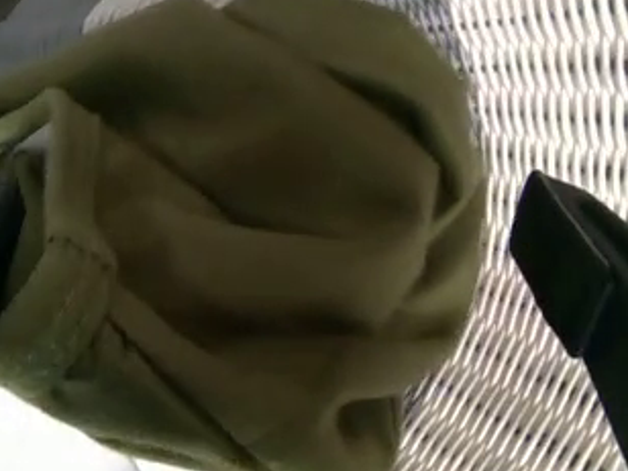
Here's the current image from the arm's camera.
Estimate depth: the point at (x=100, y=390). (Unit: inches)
Depth: 5.1 inches.

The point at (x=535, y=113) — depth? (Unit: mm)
Roughly 447 millimetres from the viewpoint.

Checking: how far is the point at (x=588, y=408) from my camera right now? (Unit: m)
Roughly 0.471 metres from the viewpoint.

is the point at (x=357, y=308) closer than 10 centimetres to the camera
No.

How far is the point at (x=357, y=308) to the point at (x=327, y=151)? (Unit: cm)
My estimate is 3.7 centimetres.

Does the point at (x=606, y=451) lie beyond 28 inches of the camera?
No.

